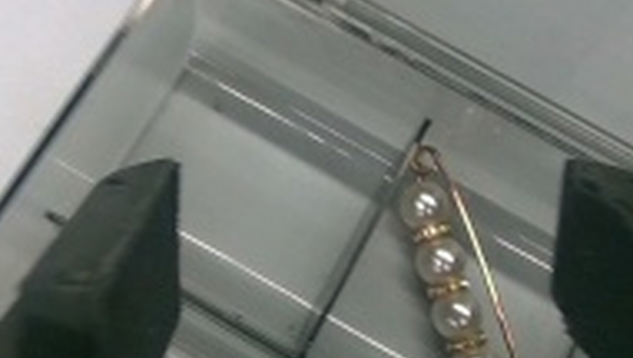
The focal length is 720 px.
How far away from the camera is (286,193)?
17.5cm

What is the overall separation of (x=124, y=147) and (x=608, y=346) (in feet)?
0.388

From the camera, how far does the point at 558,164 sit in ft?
0.513

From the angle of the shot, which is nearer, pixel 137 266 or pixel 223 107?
pixel 137 266

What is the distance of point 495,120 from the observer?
0.490 feet

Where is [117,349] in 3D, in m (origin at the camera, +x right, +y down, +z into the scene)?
(-0.019, 0.016, 0.069)

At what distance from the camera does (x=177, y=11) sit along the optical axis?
0.156 m

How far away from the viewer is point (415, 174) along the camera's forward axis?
0.582 ft

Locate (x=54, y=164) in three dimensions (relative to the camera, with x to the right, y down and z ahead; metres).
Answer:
(-0.054, -0.003, 0.146)

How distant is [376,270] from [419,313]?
0.046 ft

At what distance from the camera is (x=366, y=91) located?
0.555ft

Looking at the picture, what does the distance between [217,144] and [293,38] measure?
0.106 ft

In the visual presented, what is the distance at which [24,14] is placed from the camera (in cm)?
18.2

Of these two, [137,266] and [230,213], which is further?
[230,213]

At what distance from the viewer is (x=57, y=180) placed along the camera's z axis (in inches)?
5.94

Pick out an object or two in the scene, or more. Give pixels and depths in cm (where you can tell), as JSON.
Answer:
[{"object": "pearl pin", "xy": [455, 309], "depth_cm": 16.9}, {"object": "clear compartment box", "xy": [150, 127]}]

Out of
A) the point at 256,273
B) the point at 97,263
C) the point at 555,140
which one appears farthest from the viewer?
the point at 256,273

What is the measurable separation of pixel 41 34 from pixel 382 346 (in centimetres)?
11.5
